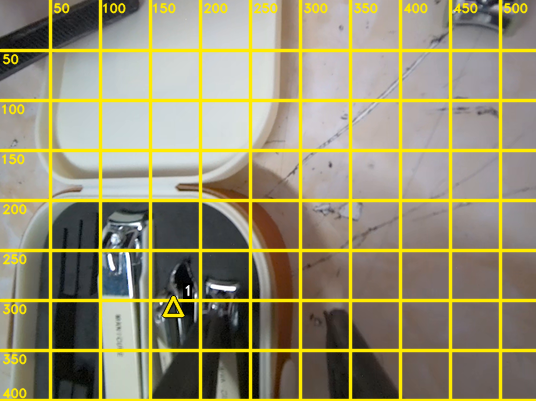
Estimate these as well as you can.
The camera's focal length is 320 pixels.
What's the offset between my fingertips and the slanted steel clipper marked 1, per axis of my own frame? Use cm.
left 3.1 cm, then up 0.0 cm, then forward 1.1 cm
